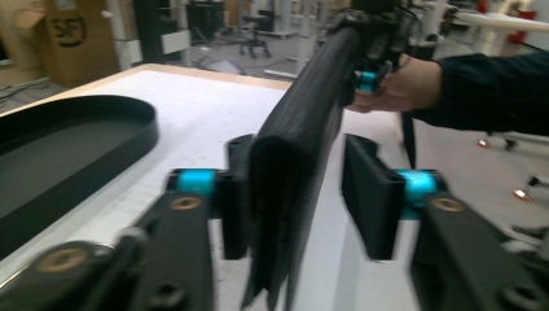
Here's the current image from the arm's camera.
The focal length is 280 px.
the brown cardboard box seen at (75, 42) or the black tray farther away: the brown cardboard box
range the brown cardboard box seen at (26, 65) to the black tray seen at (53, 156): 267.4 centimetres
